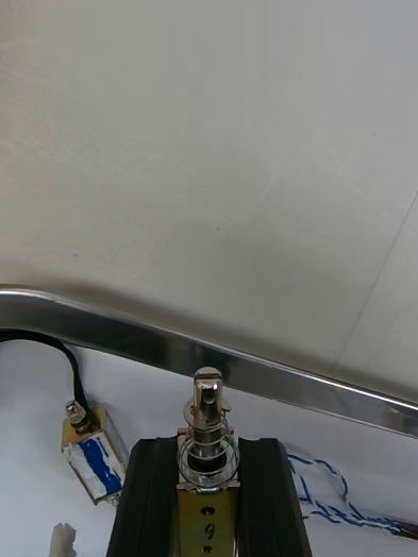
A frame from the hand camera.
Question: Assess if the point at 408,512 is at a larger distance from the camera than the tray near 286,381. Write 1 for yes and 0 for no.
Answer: 1

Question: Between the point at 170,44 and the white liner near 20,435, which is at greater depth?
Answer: the white liner near 20,435

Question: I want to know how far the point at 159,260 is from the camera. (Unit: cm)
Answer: around 14.6cm

